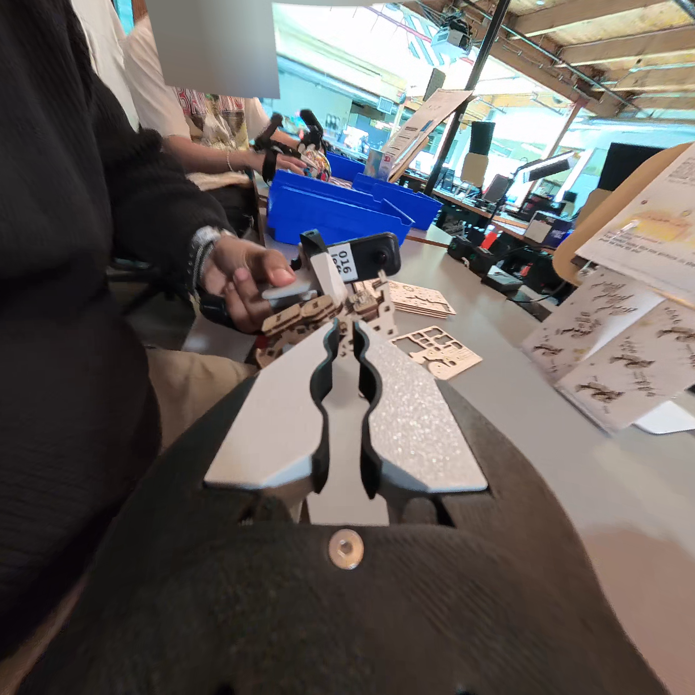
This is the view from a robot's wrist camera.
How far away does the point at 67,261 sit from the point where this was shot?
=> 19.8cm
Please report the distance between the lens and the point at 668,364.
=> 34.5cm
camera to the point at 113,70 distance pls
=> 100.5cm
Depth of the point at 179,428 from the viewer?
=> 30.5cm
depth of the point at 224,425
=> 7.7cm
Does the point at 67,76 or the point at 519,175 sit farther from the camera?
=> The point at 519,175
